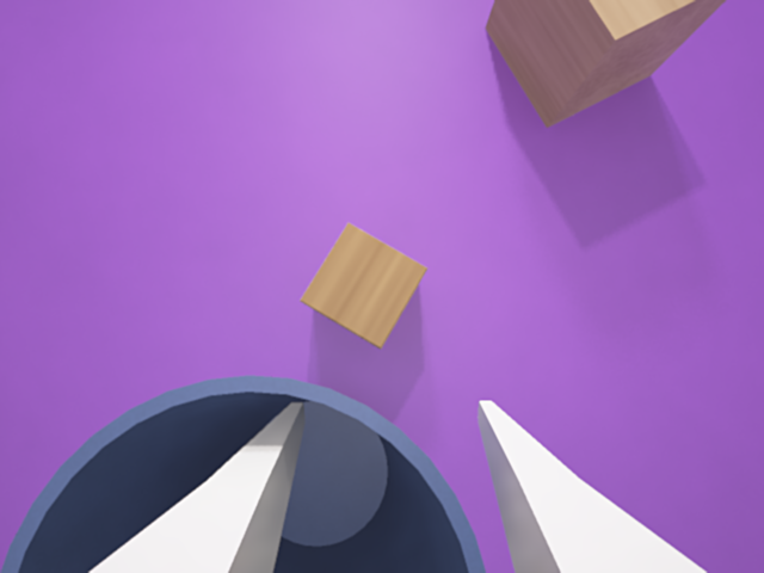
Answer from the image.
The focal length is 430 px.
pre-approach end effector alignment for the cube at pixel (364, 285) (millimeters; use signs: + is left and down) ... [9, -15]
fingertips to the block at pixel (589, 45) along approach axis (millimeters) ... 83
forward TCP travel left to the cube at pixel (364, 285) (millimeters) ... 54
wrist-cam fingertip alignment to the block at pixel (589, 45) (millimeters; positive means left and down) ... [-71, -97]
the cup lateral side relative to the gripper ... left
